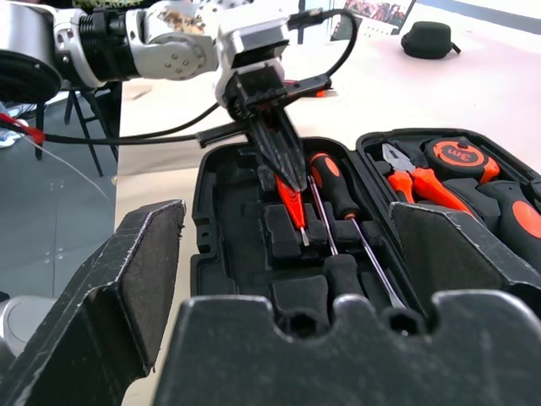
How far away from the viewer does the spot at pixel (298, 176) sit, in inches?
The spot at pixel (298, 176) lies at roughly 10.4 in from the camera.
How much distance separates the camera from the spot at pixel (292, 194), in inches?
Looking through the camera, the spot at pixel (292, 194) is about 10.4 in away.
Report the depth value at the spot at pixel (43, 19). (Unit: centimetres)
Relative to the camera, the spot at pixel (43, 19) sits at a depth of 27.0 cm.
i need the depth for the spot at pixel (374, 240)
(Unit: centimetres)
The estimated depth of the spot at pixel (374, 240) from the camera is 23.8 cm.
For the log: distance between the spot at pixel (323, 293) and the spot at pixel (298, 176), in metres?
The real-world distance between the spot at pixel (323, 293) and the spot at pixel (298, 176) is approximately 0.098 m.
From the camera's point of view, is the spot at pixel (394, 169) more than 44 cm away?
no
